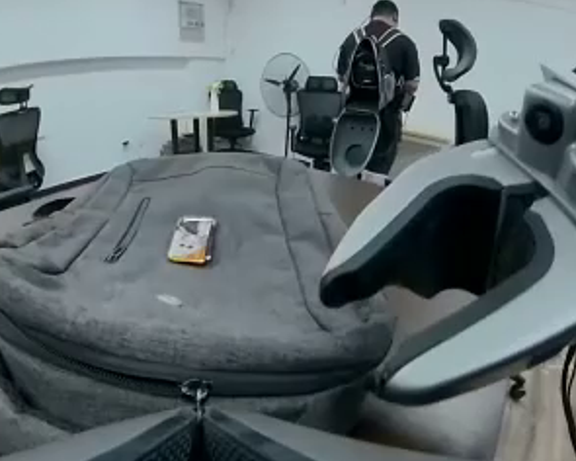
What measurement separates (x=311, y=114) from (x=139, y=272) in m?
3.243

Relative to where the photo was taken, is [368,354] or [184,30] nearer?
[368,354]

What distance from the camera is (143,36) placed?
9.443 ft

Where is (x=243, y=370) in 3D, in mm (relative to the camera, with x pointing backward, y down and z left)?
(-121, 62, 17)

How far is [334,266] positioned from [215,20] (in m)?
4.622

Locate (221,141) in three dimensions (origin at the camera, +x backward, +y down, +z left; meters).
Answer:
(-4.043, -1.263, 0.880)

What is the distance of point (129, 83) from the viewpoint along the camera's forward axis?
116.77 inches

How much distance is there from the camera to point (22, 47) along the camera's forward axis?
6.056ft

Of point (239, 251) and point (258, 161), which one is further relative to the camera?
point (258, 161)

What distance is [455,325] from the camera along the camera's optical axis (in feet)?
0.337

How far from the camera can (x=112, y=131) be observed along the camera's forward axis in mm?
2968

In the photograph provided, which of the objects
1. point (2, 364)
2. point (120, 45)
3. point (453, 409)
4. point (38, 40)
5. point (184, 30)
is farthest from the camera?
point (184, 30)

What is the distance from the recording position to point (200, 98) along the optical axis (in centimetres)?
386.5

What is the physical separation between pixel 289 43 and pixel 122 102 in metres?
2.137

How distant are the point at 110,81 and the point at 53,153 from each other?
1043mm

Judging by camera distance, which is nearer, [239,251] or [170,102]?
[239,251]

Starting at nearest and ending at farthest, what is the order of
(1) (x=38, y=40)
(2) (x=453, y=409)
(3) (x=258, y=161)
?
(2) (x=453, y=409)
(3) (x=258, y=161)
(1) (x=38, y=40)

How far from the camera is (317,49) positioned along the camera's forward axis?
10.955 feet

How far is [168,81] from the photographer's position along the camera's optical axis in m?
3.385

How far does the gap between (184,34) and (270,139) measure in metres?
1.773

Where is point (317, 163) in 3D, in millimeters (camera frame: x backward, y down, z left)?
(-3284, -722, -324)

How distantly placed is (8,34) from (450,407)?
3572mm

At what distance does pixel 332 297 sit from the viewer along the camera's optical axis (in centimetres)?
13.9
